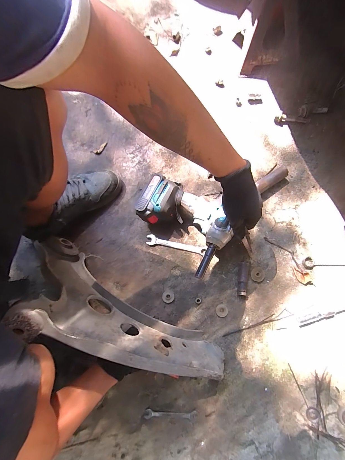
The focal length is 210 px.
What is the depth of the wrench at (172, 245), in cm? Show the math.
Edge pixels: (146, 239), (204, 254)
Actual span across the view: about 15.5 cm
Span in the image = sqrt((204 - 146)^2 + (254 - 239)^2) = 60 px
Distance from the camera = focal length * actual span / span in the image = 210 * 15.5 / 60 = 54.2 cm
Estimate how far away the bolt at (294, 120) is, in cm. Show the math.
Edge pixels: (274, 121), (309, 118)
Actual span across the view: about 10.4 cm
Span in the image = sqrt((309 - 274)^2 + (121 - 118)^2) = 35 px
Distance from the camera = focal length * actual span / span in the image = 210 * 10.4 / 35 = 62.4 cm
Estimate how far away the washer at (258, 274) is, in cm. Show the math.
Edge pixels: (258, 267), (258, 282)
Actual span across the view: about 4.0 cm
Span in the image = 282 - 267 = 15 px
Distance from the camera = focal length * actual span / span in the image = 210 * 4.0 / 15 = 56.0 cm
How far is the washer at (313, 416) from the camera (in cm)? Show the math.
Edge pixels: (313, 406), (313, 423)
Actual span across the view: about 3.7 cm
Span in the image = 423 - 406 = 17 px
Distance from the camera = focal length * actual span / span in the image = 210 * 3.7 / 17 = 45.7 cm
